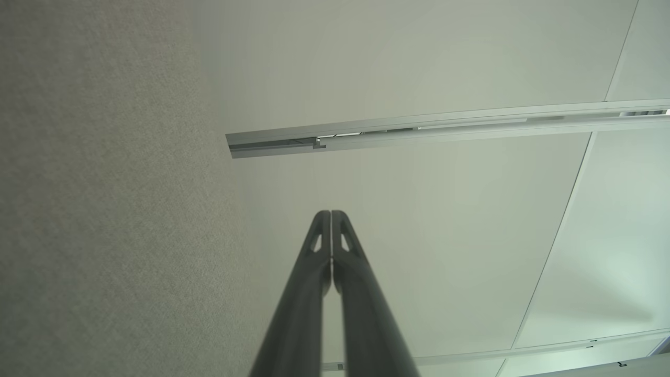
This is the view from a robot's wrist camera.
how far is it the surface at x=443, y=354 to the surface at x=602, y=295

70.9 centimetres

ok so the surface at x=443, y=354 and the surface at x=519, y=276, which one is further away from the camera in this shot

the surface at x=443, y=354

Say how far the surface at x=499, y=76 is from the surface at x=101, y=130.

77.6 centimetres

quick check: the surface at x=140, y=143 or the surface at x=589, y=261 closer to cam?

the surface at x=140, y=143

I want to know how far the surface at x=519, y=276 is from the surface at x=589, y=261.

26.0 centimetres

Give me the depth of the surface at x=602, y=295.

100.8 centimetres

